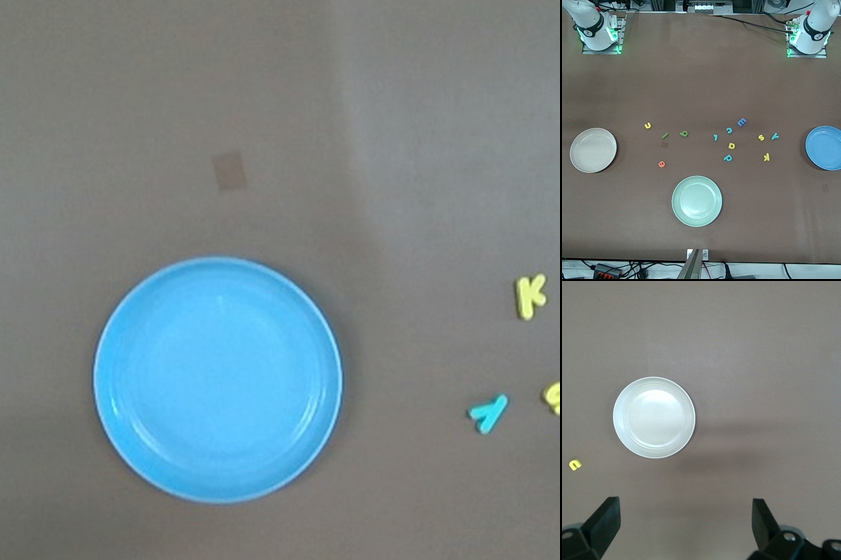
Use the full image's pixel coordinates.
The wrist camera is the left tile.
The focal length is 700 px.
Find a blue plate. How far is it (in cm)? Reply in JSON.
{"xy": [218, 381], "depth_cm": 57.8}
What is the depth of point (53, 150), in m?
0.557
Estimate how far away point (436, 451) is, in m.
0.592
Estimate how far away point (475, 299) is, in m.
0.577
